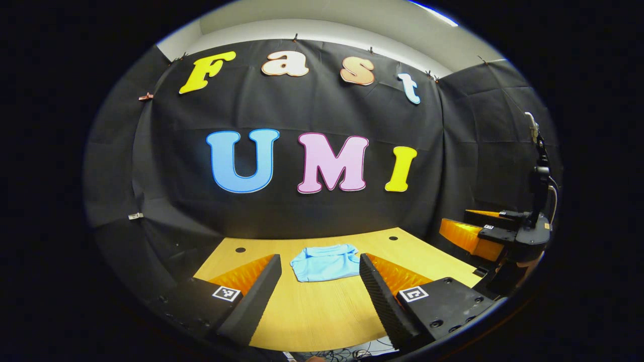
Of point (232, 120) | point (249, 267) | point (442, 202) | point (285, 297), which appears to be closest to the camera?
point (249, 267)

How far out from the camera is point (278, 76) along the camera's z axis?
608 mm

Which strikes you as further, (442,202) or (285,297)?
(442,202)

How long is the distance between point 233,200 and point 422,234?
1200 millimetres

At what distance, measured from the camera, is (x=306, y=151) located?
0.712m

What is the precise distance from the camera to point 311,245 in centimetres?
77.8

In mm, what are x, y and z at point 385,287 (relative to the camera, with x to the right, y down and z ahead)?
(39, 75, 78)

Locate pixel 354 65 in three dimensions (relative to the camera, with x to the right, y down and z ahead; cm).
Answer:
(17.0, -78.6, 68.7)

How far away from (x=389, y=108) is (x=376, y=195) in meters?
0.577

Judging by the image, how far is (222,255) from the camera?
1.900 ft

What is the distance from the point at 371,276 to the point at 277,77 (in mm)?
891

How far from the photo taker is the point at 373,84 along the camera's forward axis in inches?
28.96

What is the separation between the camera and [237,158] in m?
0.628

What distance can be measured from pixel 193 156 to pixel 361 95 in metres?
0.913

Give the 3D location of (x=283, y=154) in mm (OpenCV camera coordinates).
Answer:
(-183, -149, 687)

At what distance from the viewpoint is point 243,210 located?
0.692 m

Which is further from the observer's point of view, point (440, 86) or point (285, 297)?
point (440, 86)

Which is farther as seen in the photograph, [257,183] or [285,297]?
[257,183]

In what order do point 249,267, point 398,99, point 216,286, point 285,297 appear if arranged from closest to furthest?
point 216,286 < point 249,267 < point 285,297 < point 398,99

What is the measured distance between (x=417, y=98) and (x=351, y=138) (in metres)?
0.608

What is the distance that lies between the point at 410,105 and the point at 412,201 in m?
0.706

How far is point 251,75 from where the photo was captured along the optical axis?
566 mm

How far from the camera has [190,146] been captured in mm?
543
